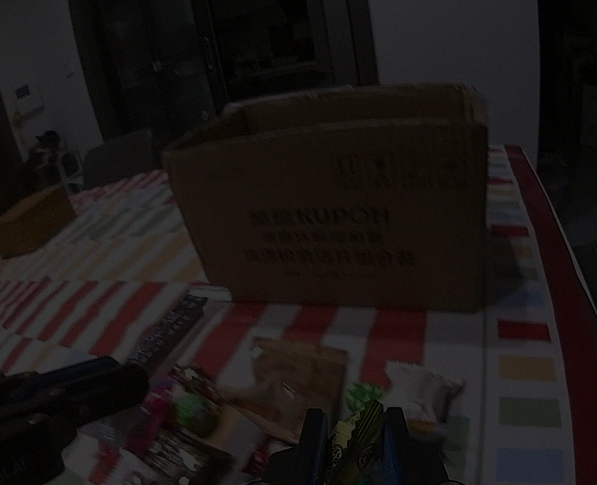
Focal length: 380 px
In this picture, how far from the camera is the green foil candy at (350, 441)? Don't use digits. ten centimetres
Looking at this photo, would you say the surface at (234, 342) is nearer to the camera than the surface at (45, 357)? yes
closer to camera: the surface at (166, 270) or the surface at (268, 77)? the surface at (166, 270)
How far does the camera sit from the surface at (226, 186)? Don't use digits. twenty-seven centimetres
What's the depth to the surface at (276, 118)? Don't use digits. thirty-eight centimetres
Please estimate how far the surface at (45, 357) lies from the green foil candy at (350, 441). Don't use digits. forty centimetres
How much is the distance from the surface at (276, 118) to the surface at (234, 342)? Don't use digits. twenty-three centimetres
